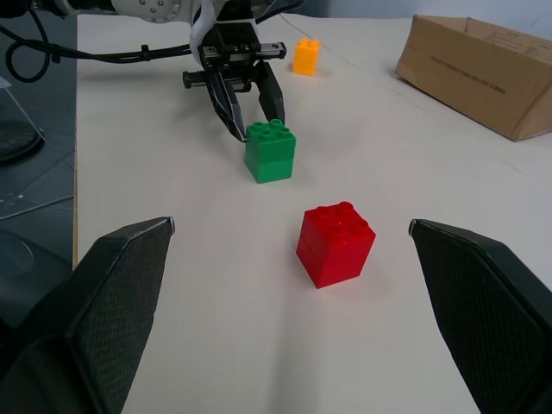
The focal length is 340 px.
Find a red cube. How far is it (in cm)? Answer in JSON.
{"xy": [336, 241], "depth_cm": 18.2}
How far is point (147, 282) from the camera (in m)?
0.081
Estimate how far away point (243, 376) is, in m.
0.156
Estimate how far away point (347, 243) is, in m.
0.183
